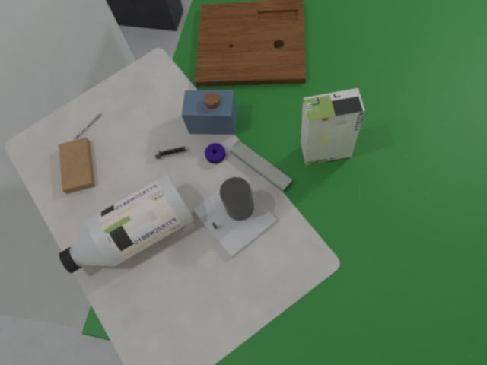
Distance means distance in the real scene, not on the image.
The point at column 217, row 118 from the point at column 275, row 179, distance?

11.5 cm

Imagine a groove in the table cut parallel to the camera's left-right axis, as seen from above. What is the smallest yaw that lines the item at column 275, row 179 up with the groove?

41 deg

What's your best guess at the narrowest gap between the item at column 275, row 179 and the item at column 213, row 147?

0.6 cm

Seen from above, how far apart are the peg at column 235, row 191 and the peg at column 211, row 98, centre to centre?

13.9 cm

